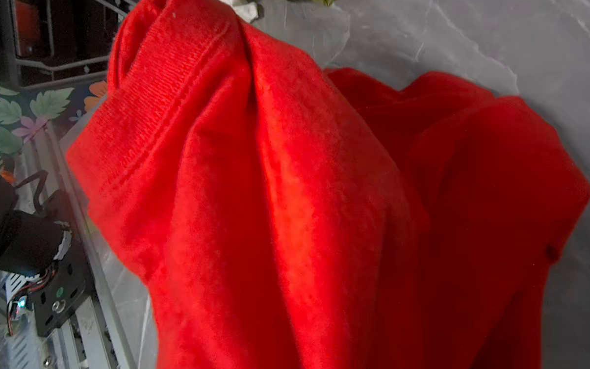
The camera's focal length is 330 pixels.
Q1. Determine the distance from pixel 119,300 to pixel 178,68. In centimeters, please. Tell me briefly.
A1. In the real scene, pixel 119,300 and pixel 178,68 are separated by 35.5 cm, point to point.

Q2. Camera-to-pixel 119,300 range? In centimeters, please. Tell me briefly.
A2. The distance from the camera to pixel 119,300 is 38.8 cm.

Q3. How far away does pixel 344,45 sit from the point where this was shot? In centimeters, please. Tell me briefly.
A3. Pixel 344,45 has a depth from the camera of 39.1 cm.

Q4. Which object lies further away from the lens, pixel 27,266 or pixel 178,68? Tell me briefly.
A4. Between pixel 27,266 and pixel 178,68, the object deeper in the scene is pixel 27,266.

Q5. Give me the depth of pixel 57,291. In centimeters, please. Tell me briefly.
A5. The distance between the lens and pixel 57,291 is 42.1 cm.

